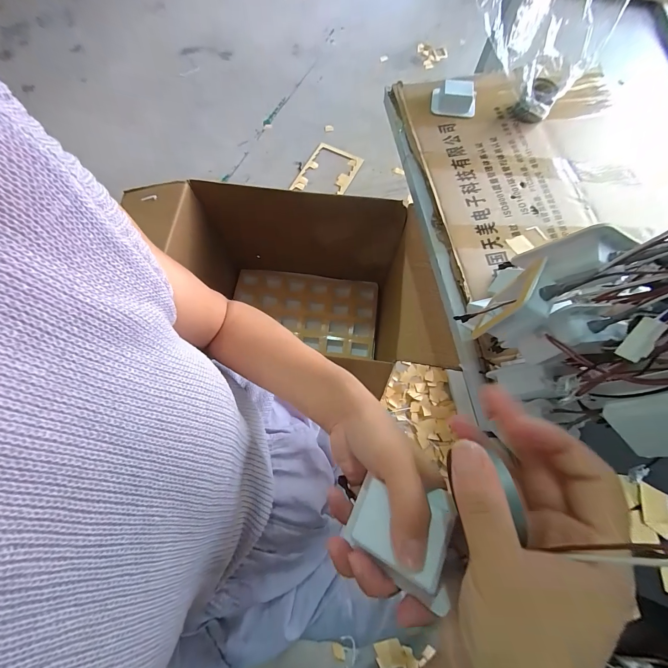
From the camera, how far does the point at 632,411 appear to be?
0.730 ft

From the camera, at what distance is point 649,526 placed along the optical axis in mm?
341

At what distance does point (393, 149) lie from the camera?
1296mm

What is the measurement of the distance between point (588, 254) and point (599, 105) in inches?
23.77

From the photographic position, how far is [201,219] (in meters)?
0.836

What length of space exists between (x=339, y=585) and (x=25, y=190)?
46.6 cm

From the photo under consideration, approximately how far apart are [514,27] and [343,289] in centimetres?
71.1

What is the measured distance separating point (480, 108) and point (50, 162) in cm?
68.8

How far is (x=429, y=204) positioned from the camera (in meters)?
0.521

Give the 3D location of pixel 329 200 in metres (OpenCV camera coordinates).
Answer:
(-0.011, -0.315, 0.714)

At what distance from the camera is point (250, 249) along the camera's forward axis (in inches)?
37.69

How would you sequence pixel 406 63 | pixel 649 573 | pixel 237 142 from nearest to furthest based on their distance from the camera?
pixel 649 573, pixel 237 142, pixel 406 63

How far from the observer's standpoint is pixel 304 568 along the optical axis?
0.359m

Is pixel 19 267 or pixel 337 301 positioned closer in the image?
pixel 19 267

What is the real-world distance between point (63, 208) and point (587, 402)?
1.268 feet

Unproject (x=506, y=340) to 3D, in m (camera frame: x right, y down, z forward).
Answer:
(0.170, 0.006, 0.299)

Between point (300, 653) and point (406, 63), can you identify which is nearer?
point (300, 653)

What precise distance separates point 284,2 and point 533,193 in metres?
1.986

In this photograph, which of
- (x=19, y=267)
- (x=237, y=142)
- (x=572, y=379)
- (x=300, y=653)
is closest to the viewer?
(x=19, y=267)

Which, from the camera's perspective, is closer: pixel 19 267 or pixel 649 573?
pixel 19 267

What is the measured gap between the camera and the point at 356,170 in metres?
1.310

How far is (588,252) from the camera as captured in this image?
0.797 ft

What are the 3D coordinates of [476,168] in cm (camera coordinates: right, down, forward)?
(25.0, -28.9, 52.8)
